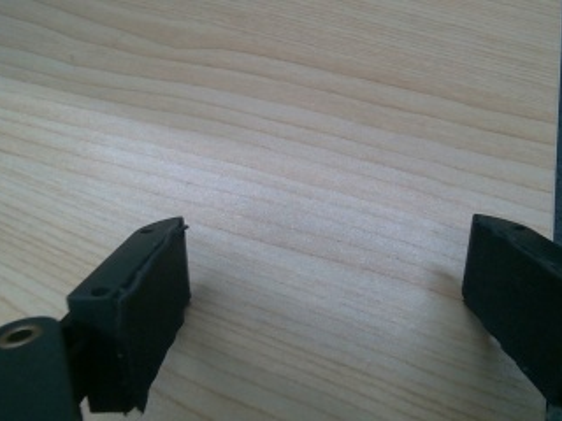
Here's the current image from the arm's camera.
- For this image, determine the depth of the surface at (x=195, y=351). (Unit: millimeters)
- About 97 millimeters.
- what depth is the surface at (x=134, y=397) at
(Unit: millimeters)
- About 64 millimeters.
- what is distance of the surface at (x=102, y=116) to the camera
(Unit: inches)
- About 5.4 inches.
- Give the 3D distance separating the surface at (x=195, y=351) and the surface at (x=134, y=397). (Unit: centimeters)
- About 3.4 centimeters.
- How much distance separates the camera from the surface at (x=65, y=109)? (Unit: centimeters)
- About 14.0 centimeters.
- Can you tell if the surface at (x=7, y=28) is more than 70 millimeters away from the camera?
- Yes.
